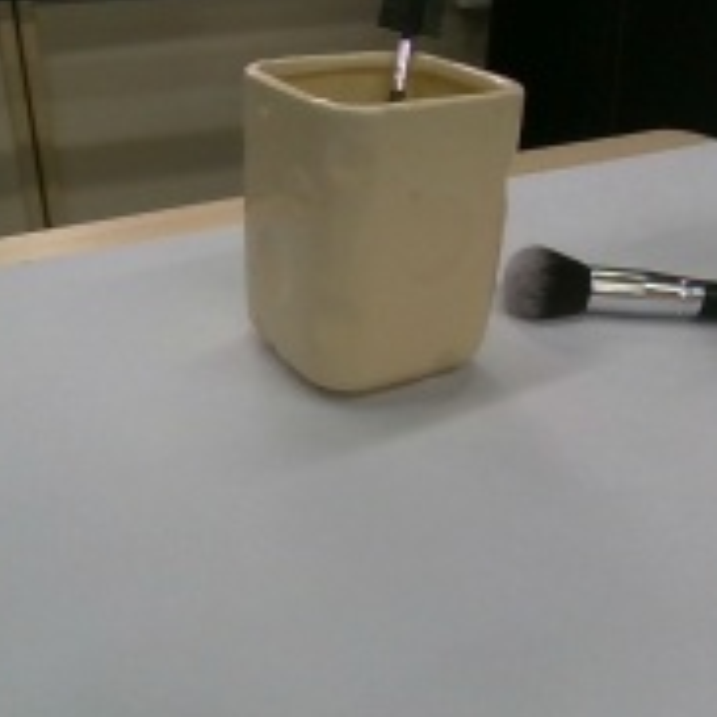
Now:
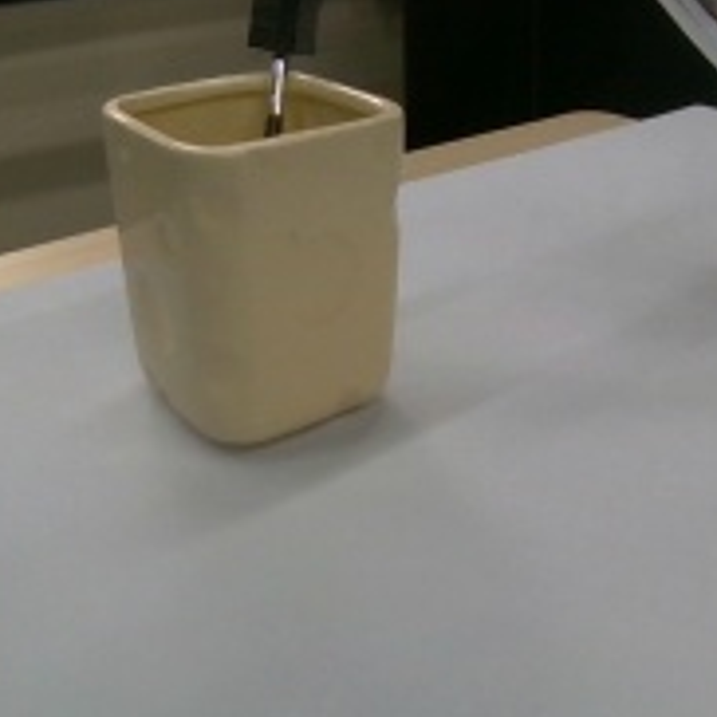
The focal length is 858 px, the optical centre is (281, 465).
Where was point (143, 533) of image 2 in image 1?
[252, 461]
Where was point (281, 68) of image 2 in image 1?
[407, 47]
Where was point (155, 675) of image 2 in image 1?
[267, 577]
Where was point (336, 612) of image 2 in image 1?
[433, 539]
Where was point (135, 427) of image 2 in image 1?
[242, 371]
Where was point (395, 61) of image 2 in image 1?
hidden
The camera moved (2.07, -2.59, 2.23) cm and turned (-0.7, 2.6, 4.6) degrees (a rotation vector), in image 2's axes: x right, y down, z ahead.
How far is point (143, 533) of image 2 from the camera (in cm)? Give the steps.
Same point in image 1: (252, 461)
Lens distortion: small
With the camera's turn undone = (252, 461) rotated by (0.7, -2.6, -4.6) degrees = (212, 454)
Parallax in y = 454 - 533 = -79 px
Pixels from centre = 454 - 465 = -11 px
Depth = (focal length * move down - pixels from centre * move ahead) / parallax = (858 * (-2.59) - (-11) * 2.23) / (-79) = (-2222.22 - (-24.53)) / (-79) = -2197.69 / (-79) = 27.8 cm
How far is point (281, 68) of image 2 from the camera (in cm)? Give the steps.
Same point in image 1: (407, 47)
Lens distortion: small
With the camera's turn undone = (407, 47) rotated by (0.7, -2.6, -4.6) degrees = (334, 29)
Parallax in x = 334 - 281 = 53 px
Pixels from centre = 334 - 281 = 53 px
Depth = (focal length * move right - pixels from centre * move ahead) / parallax = (858 * 2.07 - 53 * 2.23) / 53 = (1776.06 - 118.19) / 53 = 1657.87 / 53 = 31.3 cm
